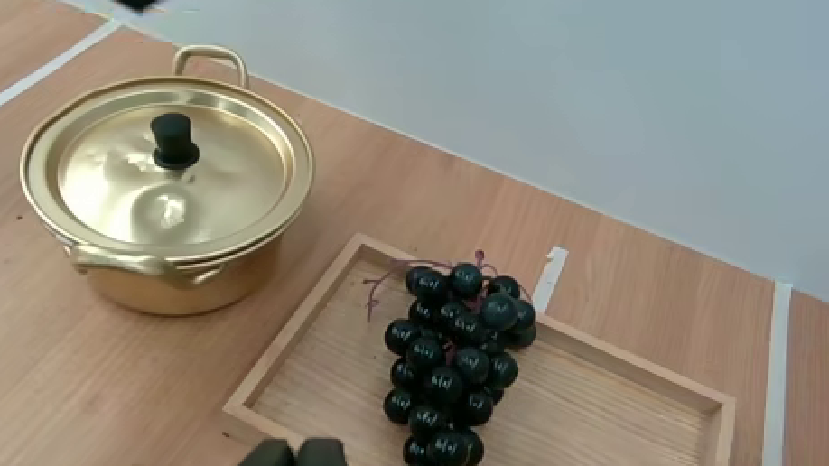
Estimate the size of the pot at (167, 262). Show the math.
Real span ≈ 16.8 cm
Edges: (103, 88), (256, 287)
Span in the image = √((256 - 103)² + (287 - 88)²) = 251 px
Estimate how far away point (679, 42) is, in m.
0.448
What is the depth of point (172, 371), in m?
0.411
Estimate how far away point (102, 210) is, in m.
0.388
